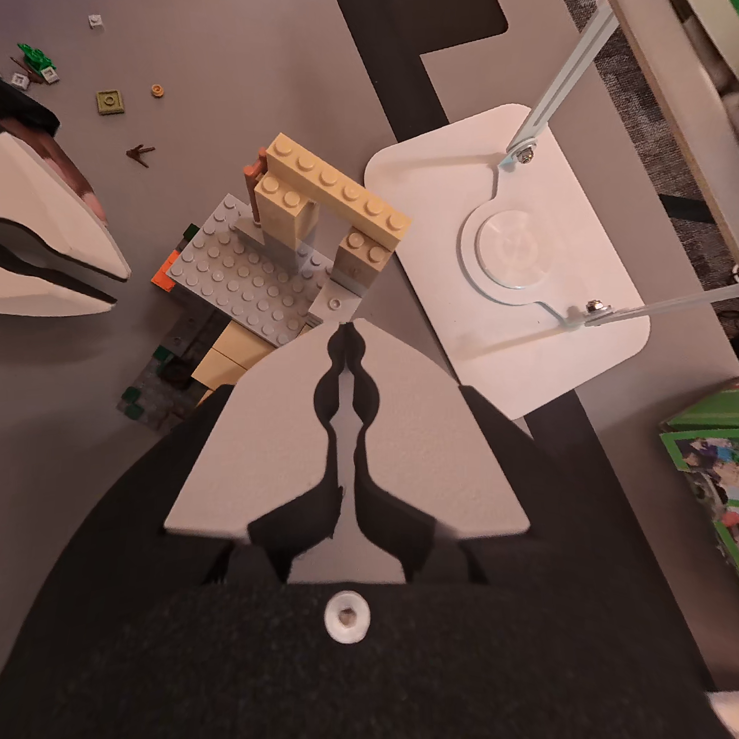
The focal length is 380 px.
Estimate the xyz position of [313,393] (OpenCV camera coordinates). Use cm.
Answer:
(-1.4, 0.5, 9.3)

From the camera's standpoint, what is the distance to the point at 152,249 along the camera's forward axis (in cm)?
25.3

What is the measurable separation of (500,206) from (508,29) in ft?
0.56

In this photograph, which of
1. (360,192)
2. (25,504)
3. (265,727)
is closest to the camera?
(265,727)

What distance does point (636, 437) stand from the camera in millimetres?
310

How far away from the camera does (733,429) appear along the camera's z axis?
264 millimetres

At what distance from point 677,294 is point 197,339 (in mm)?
379

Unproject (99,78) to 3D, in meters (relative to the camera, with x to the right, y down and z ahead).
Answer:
(-0.198, -0.213, 0.254)

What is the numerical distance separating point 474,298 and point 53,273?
25.2 cm

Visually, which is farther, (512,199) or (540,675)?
(512,199)

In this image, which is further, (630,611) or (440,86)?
(440,86)

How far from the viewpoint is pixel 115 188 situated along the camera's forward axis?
0.25m

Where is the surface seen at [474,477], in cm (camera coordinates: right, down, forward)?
(2.0, 2.0, 7.5)

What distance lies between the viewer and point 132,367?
245 millimetres

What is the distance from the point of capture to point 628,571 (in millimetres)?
63

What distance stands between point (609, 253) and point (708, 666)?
0.31 meters

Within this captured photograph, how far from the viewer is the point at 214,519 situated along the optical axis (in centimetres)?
6.5

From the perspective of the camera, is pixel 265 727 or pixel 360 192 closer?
pixel 265 727

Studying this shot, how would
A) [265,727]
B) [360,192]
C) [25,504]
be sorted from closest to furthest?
[265,727], [360,192], [25,504]

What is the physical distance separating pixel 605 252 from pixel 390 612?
345 millimetres

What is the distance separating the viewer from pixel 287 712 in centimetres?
4.4

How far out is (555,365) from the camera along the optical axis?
0.30 m

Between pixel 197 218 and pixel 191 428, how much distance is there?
0.23 metres
